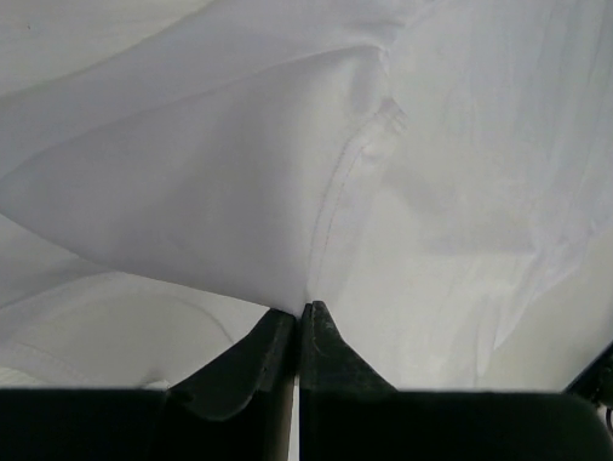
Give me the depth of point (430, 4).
about 30.3cm

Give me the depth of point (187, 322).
about 25.9cm

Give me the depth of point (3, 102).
about 18.8cm

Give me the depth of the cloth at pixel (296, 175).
about 27.7cm

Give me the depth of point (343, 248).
about 31.2cm

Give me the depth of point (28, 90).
about 19.2cm

